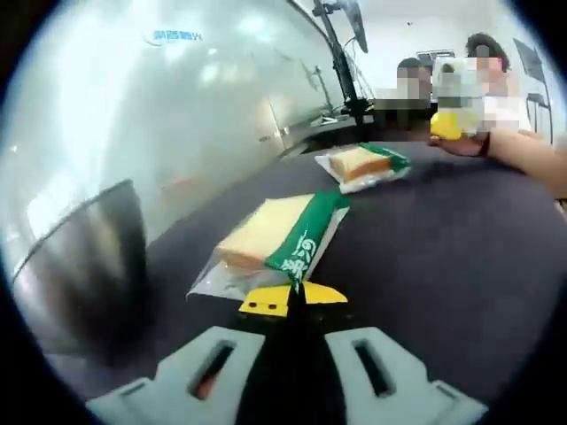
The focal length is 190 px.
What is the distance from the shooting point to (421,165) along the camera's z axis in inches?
10.19

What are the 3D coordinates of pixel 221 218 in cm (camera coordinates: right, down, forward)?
(-12.1, 2.4, 32.2)

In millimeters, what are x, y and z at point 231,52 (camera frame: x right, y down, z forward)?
(-228, -603, 531)

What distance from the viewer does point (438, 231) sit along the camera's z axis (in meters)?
0.13

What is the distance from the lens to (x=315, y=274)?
14.7 centimetres

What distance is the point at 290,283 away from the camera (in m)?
0.11

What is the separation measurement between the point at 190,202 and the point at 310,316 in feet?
1.48

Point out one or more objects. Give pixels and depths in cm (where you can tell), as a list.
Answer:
- bread packet (275, 232): 15.0 cm
- bowl (81, 266)
- dark table (442, 266): 10.1 cm

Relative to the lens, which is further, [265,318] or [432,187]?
[432,187]

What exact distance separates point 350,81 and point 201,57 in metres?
0.61

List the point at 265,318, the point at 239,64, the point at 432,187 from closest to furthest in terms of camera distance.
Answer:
the point at 265,318, the point at 432,187, the point at 239,64

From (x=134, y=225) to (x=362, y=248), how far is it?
22.7cm

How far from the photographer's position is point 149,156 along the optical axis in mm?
324

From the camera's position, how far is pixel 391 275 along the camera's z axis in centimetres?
11.8

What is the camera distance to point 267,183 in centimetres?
42.5

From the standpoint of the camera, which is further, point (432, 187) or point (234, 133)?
point (234, 133)

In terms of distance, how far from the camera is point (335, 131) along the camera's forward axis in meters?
0.90

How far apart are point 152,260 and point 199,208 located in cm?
20.1
